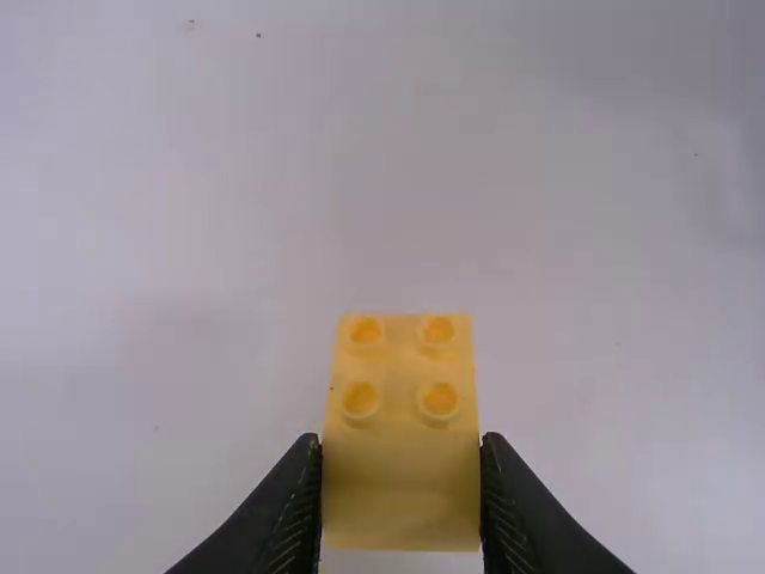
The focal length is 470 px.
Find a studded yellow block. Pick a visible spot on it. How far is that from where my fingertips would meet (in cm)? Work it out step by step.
Where the fingertips would meet: pixel (395, 460), depth ~ 9.5 cm
Studded yellow block: pixel (399, 445), depth ~ 9.0 cm
Ahead = object depth - fingertip depth = 9.0 - 9.5 = -0.5 cm
Right of the fingertips ~ 0.1 cm
Down from the fingertips ~ -0.5 cm
Total distance = sqrt(ahead**2 + right**2 + down**2) = sqrt((-0.5)**2 + 0.1**2 + (-0.5)**2) = 0.7 cm
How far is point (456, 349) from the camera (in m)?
0.098
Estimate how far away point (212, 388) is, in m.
0.181
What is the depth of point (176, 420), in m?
0.177
